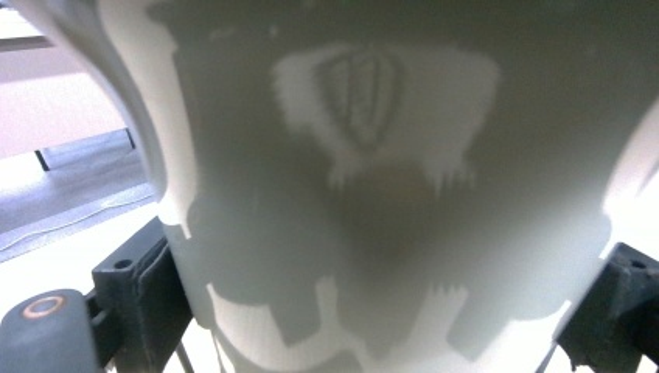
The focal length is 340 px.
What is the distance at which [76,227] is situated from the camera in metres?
1.368

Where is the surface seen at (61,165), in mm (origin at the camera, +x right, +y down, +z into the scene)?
(-1444, -115, 1799)

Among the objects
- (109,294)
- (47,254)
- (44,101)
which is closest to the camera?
(109,294)

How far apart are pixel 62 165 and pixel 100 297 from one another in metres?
2.230

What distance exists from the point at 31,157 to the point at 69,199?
609 millimetres

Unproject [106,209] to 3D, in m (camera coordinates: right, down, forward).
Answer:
(-0.985, 0.098, 1.478)

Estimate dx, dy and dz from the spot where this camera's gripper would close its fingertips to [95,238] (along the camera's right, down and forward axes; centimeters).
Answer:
(-21.8, 3.9, 18.5)

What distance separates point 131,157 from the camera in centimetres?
187.3

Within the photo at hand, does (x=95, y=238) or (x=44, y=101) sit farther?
(x=44, y=101)

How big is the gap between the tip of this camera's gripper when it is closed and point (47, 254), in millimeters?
303

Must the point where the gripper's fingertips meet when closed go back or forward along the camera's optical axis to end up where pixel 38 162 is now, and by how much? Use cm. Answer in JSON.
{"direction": "forward", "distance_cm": 169.9}

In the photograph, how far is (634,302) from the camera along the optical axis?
6.0 centimetres

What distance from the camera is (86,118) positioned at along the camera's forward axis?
4.335ft

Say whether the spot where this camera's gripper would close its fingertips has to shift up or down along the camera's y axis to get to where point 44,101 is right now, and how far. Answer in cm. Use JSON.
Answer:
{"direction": "up", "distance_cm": 31.3}

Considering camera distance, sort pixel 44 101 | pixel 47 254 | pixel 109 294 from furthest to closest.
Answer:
pixel 44 101 > pixel 47 254 > pixel 109 294

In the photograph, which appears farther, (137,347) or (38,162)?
(38,162)

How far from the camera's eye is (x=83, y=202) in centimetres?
151.3

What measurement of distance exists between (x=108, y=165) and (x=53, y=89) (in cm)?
67.2

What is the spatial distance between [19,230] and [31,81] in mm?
615

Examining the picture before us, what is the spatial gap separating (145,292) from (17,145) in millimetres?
1571

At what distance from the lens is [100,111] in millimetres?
1346

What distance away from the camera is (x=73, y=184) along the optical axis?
1643 mm

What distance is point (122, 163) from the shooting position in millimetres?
1816

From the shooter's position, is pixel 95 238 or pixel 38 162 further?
pixel 38 162

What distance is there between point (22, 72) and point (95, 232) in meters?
1.239

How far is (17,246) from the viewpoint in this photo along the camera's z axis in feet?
4.204

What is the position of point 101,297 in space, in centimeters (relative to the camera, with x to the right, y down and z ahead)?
(-4.3, 2.1, 6.3)
